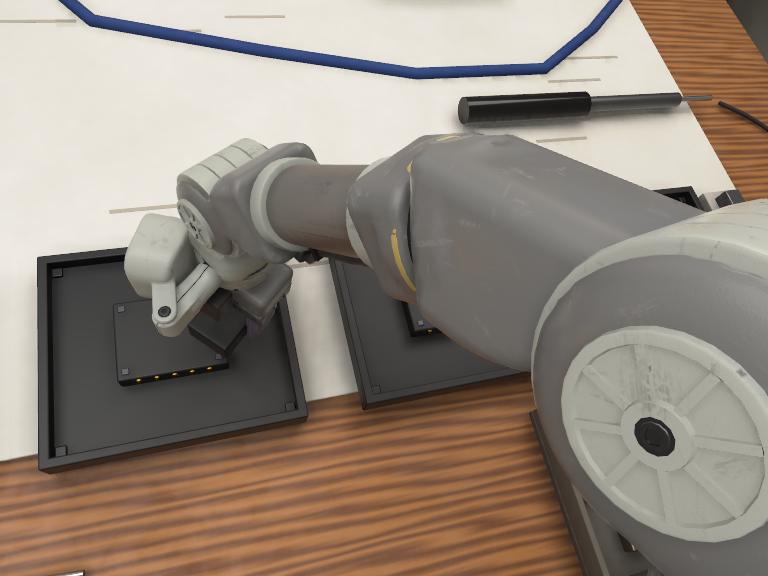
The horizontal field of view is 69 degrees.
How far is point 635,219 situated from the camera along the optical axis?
0.174 metres

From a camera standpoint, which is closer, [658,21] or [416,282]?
[416,282]

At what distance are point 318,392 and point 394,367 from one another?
10.0 cm

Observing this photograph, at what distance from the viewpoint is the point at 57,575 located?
56.8 centimetres

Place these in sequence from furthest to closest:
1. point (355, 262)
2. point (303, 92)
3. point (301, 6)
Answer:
point (301, 6) → point (303, 92) → point (355, 262)

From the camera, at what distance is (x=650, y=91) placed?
106.6 cm

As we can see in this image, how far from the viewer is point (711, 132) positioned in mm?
1061

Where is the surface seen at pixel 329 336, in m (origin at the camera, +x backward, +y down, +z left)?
(-0.732, 0.063, 0.071)

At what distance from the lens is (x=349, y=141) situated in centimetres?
87.4

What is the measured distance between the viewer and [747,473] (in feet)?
0.419

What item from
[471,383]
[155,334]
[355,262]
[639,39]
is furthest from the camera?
[639,39]

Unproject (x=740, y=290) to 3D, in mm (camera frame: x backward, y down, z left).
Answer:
(-126, 1, -80)

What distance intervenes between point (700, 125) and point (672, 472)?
1119mm

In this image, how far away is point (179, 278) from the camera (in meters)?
0.455

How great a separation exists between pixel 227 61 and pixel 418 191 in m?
0.801

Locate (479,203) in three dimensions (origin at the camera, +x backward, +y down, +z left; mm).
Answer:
(-190, -29, -32)

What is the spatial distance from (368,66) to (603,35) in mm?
508

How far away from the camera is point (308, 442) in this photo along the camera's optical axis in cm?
67.8

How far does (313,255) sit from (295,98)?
616 mm

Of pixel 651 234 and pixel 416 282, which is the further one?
pixel 416 282

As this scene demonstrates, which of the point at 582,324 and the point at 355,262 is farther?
the point at 355,262

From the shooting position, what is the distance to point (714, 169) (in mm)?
1009
